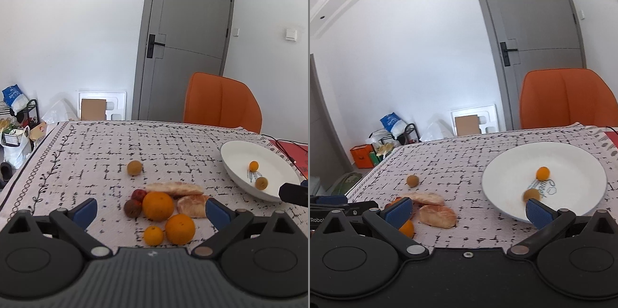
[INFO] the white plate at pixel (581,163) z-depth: 0.26 m
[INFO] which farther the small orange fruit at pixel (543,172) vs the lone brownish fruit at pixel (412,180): the lone brownish fruit
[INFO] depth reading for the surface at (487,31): 1.32 m
